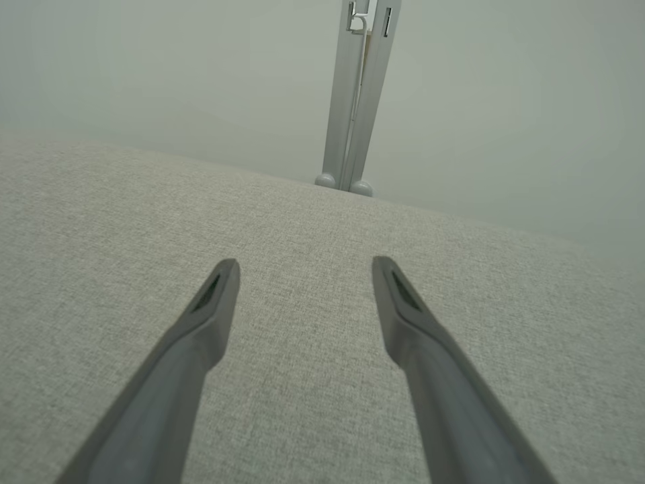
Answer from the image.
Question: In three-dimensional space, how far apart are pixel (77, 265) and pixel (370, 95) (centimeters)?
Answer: approx 47.7 centimetres

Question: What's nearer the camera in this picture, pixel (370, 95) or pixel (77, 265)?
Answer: Pixel (77, 265) is in front.

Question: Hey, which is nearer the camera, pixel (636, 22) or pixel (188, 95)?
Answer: The closer one is pixel (636, 22).

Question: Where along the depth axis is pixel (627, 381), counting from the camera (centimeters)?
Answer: 18.2 centimetres from the camera.

